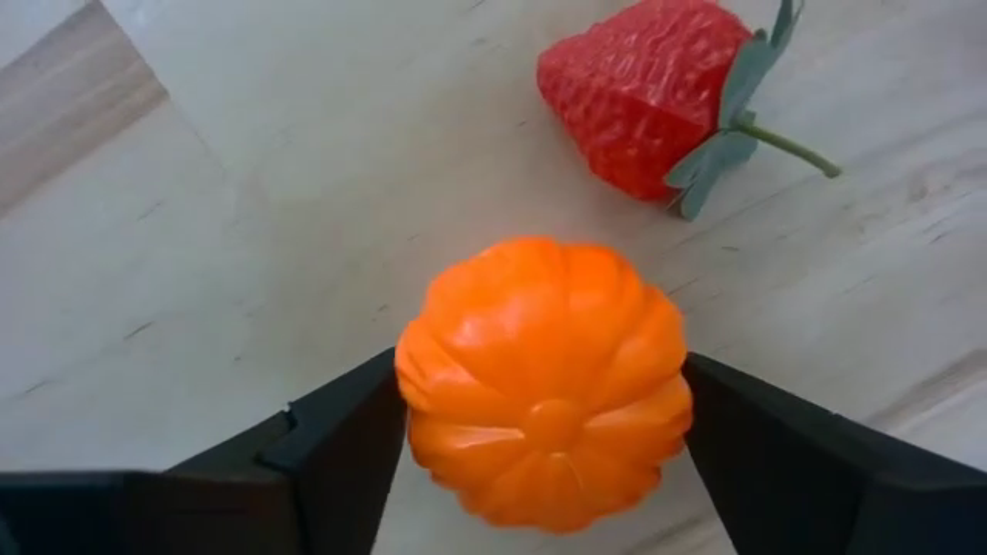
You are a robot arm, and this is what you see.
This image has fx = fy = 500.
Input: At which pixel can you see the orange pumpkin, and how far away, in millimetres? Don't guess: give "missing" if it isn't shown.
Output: (x=542, y=404), 76 millimeters
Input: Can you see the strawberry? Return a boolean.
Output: true
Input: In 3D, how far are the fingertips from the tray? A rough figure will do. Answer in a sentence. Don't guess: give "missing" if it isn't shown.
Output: missing
